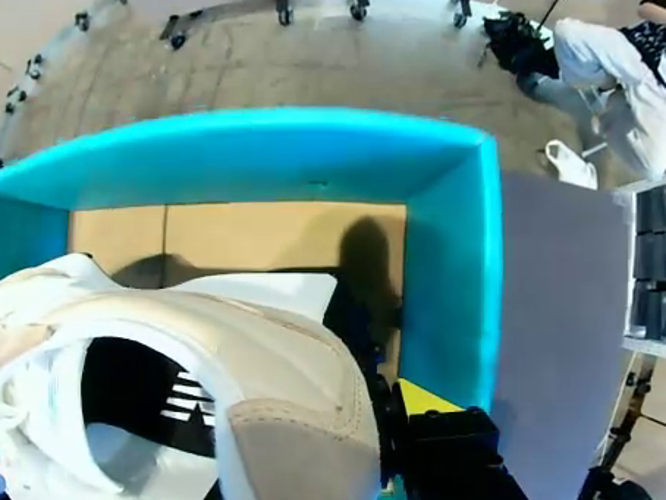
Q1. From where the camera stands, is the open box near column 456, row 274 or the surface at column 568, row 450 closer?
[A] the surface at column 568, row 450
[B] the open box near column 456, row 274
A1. B

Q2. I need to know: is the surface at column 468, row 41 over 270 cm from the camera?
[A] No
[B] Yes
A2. A

